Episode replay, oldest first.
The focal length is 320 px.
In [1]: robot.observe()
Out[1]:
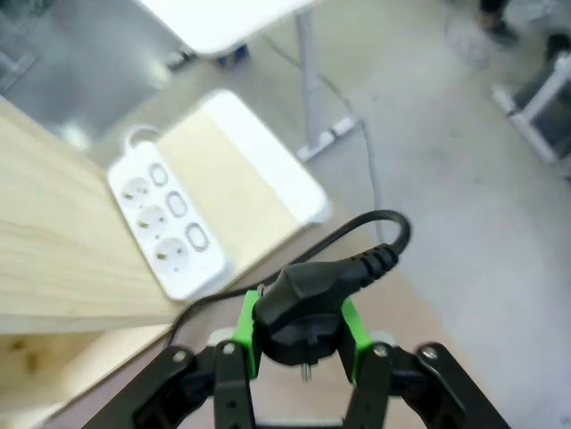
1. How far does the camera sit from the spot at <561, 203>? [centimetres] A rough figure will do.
Looks like 120 cm.
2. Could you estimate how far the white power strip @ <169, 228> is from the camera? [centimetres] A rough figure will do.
About 30 cm.
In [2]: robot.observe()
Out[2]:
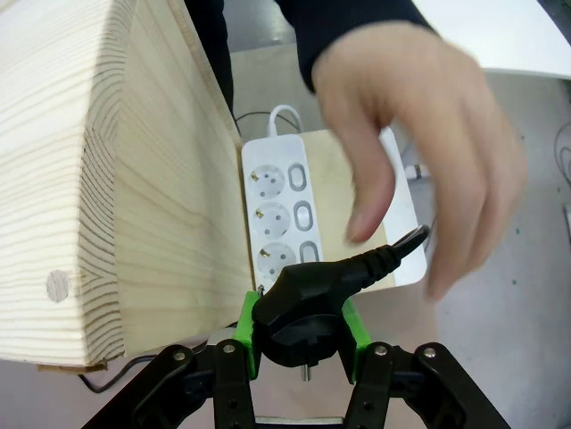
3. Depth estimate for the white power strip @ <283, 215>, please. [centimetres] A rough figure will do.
Roughly 32 cm.
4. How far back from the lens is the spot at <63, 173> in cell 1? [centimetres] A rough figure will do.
It's roughly 24 cm from the lens.
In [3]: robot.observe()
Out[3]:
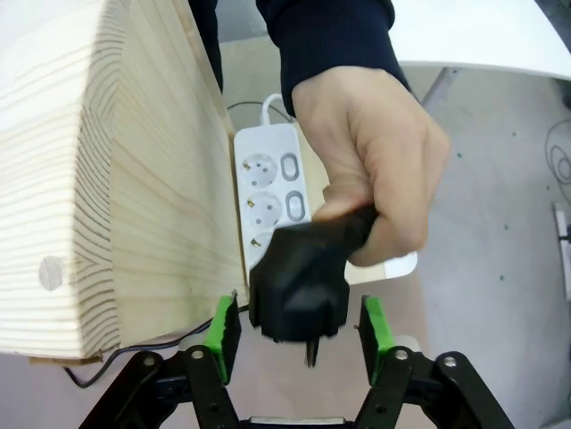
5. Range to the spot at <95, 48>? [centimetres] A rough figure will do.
Roughly 7 cm from the viewpoint.
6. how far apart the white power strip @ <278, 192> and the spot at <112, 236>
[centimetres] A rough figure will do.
Somewhere around 25 cm.
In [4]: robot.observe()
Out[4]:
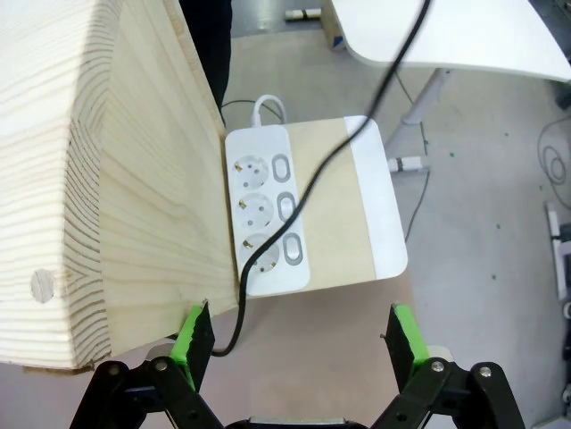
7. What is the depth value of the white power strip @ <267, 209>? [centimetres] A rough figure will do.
Somewhere near 32 cm.
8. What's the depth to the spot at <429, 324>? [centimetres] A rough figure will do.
Somewhere near 125 cm.
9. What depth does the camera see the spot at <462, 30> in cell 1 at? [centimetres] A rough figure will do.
Approximately 151 cm.
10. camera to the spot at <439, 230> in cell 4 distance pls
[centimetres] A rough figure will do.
The camera is 132 cm from the spot at <439, 230> in cell 4.
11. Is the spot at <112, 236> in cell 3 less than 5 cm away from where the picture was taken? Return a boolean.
False
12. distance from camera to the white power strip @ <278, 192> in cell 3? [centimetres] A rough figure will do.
Around 32 cm.
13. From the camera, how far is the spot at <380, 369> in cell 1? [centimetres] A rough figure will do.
About 9 cm from the camera.
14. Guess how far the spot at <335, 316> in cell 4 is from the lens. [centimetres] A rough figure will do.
The spot at <335, 316> in cell 4 sits about 39 cm away.
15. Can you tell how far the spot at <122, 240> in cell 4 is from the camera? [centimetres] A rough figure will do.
Close to 9 cm.
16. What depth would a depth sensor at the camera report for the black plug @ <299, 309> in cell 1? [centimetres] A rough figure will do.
Approximately 11 cm.
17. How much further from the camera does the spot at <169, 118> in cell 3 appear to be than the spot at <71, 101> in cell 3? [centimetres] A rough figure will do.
Around 7 cm deeper.
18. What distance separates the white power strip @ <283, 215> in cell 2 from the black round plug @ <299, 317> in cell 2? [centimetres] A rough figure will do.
21 cm
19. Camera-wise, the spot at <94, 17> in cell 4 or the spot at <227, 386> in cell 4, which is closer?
Should be the spot at <94, 17> in cell 4.
